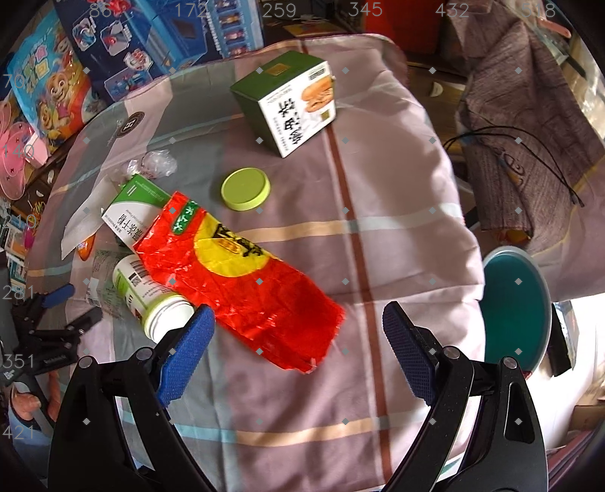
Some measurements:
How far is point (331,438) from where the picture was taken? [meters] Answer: 0.158m
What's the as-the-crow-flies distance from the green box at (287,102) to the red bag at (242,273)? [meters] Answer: 0.179m
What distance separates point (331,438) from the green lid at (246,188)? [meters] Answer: 0.275m
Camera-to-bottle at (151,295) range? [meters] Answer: 0.172m
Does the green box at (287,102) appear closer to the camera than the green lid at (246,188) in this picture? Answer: yes
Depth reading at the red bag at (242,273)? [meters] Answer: 0.204m
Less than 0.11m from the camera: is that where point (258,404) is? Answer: no
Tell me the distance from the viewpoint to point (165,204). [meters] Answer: 0.216m
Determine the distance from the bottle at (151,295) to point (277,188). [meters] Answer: 0.175m
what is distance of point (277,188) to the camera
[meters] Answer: 0.260m
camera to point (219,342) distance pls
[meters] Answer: 0.200m
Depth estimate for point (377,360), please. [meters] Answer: 0.182m
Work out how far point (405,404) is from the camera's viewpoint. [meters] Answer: 0.159m
